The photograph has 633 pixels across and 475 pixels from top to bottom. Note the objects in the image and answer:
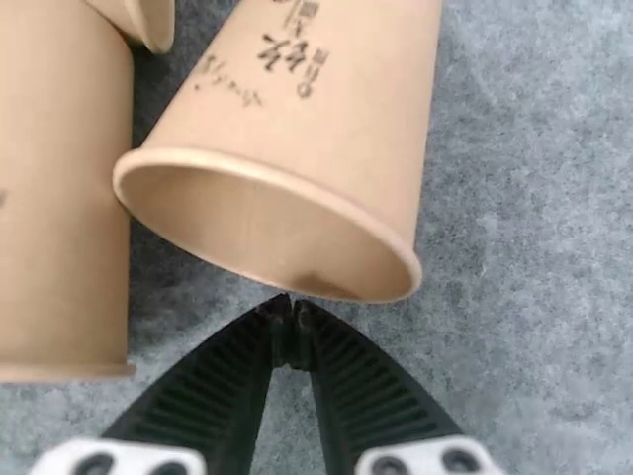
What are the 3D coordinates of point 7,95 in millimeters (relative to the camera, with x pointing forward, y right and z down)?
(87, -63, -28)

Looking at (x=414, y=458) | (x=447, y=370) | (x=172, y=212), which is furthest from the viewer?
(x=447, y=370)

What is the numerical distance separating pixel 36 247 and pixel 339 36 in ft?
0.231

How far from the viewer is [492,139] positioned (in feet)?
0.524

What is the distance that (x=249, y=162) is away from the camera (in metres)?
0.073

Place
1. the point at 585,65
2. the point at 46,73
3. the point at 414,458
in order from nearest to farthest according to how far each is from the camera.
the point at 414,458
the point at 46,73
the point at 585,65

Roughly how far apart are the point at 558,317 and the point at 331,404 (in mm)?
101

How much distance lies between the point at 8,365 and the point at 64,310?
0.046 ft

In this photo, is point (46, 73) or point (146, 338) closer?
point (46, 73)

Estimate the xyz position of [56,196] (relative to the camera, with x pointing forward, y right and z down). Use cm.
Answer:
(9.0, -5.4, -0.8)

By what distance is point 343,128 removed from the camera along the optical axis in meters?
0.080

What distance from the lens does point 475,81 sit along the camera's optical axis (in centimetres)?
16.2

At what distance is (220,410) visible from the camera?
3.40 inches

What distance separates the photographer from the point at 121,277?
0.352 feet

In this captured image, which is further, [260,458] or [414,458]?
[260,458]

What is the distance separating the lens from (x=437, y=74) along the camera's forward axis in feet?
0.526

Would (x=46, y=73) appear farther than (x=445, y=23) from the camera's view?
No

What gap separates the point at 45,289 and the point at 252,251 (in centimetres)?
6.1

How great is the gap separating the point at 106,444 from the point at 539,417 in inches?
5.23

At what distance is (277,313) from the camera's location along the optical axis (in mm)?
118

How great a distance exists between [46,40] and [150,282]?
0.070 meters

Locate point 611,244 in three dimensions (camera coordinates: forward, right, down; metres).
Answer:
(0.160, 0.102, 0.003)

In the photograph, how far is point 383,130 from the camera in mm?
86
